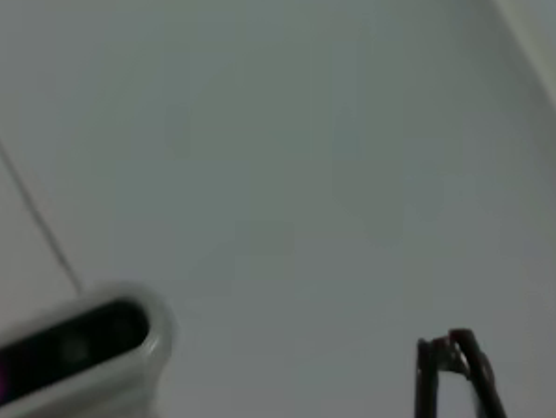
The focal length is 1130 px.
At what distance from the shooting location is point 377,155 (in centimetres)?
80.6

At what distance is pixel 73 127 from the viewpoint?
2.475ft

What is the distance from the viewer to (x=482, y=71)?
829mm

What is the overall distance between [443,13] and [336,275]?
8.22 inches

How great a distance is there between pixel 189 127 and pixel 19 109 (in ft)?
0.37

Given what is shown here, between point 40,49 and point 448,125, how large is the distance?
295mm

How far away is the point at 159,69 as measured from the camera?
77.0 centimetres

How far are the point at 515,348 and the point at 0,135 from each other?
0.39 meters

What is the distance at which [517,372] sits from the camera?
0.82 metres

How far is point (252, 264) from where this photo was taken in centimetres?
78.0

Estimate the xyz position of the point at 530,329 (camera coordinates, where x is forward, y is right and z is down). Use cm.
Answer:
(82.7, 18.4, 8.7)

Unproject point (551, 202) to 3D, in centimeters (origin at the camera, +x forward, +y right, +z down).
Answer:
(83.7, 20.3, -0.5)

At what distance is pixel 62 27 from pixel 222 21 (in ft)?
0.36

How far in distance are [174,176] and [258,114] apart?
7.3 centimetres

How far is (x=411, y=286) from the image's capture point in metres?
0.81

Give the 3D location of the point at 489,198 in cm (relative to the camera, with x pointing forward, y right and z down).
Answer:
(82.5, 15.5, -0.8)

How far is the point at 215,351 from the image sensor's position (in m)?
0.77

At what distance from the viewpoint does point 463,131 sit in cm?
82.3
